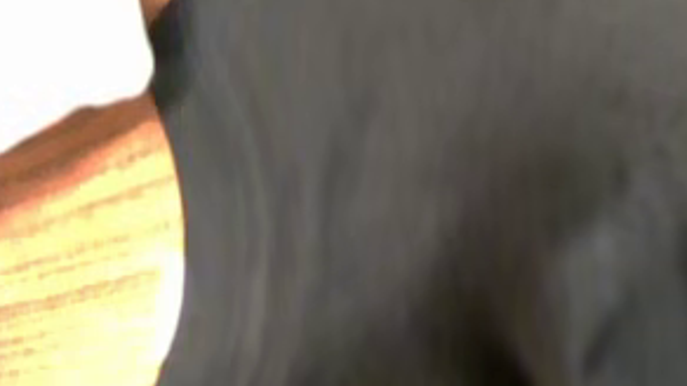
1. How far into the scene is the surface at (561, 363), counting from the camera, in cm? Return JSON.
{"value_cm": 19.6}
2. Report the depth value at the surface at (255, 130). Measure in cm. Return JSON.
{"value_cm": 22.3}
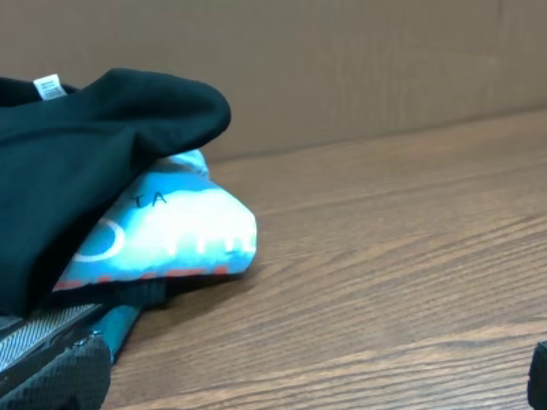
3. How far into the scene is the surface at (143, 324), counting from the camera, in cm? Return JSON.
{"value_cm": 36.6}
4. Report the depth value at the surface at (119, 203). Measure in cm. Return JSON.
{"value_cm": 33.2}
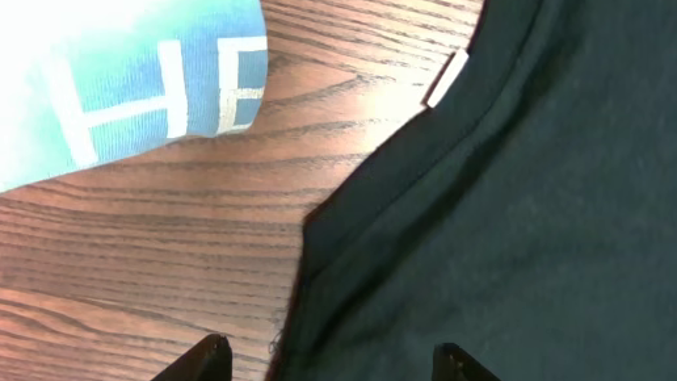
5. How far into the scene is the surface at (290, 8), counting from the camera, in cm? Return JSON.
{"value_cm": 17.3}
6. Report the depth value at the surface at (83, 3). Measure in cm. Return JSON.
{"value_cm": 9.3}
